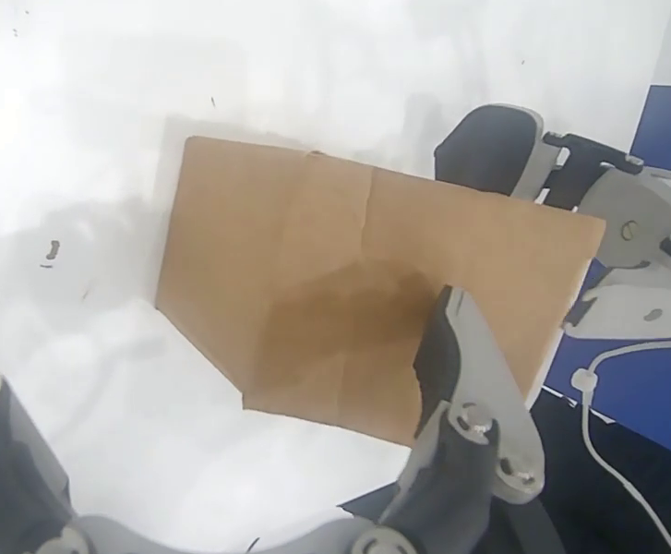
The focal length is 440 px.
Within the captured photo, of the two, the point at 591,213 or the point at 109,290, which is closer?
the point at 109,290

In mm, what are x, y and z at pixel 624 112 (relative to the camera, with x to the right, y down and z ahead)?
(259, -149, 454)

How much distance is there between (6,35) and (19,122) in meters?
0.03

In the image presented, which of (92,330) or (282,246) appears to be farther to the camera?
(92,330)

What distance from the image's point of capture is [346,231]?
14.0 cm

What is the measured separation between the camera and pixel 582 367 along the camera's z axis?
1.956 ft

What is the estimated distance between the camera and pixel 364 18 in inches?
8.69

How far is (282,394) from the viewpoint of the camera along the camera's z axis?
0.15 m

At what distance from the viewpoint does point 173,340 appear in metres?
0.21

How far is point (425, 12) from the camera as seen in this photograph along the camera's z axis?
0.809ft

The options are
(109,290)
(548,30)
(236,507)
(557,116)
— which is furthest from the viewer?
(557,116)

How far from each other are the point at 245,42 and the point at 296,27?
0.03 meters

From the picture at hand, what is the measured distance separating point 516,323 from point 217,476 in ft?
0.65

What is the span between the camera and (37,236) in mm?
148

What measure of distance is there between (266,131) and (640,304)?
15.2cm

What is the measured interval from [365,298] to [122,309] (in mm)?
110

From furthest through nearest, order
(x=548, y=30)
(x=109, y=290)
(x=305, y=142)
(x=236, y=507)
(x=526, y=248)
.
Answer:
(x=548, y=30) → (x=236, y=507) → (x=305, y=142) → (x=109, y=290) → (x=526, y=248)

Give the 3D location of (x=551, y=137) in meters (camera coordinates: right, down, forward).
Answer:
(0.101, -0.066, 0.234)

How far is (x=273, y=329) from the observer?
0.15 m

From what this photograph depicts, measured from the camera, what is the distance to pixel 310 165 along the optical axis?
14.0cm

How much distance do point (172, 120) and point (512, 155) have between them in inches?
6.49

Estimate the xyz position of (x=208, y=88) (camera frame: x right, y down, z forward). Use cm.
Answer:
(-5.2, -8.0, 17.8)
